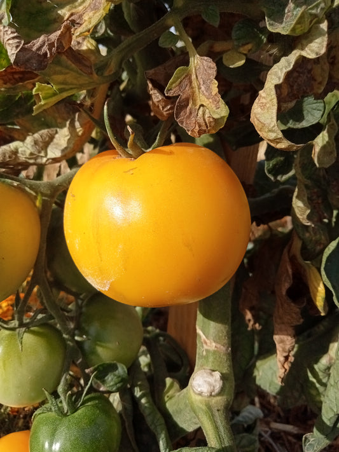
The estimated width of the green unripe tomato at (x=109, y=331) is thirty-nine millimetres.
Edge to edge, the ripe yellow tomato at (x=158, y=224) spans seventy-five millimetres.
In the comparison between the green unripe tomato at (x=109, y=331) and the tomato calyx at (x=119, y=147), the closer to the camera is the tomato calyx.
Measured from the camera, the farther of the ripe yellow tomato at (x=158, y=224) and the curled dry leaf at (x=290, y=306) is the curled dry leaf.
